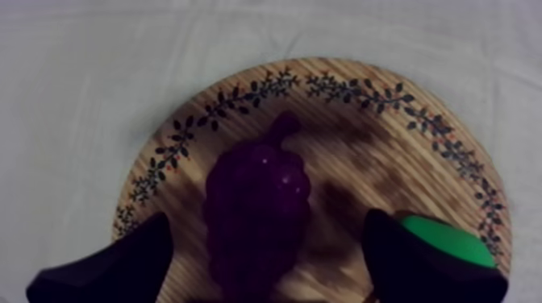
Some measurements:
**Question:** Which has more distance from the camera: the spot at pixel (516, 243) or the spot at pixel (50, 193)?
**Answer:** The spot at pixel (50, 193)

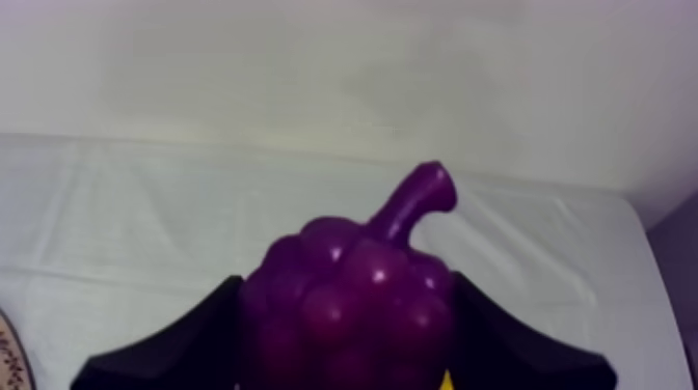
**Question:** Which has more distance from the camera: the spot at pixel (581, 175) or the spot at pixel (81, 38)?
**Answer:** The spot at pixel (581, 175)

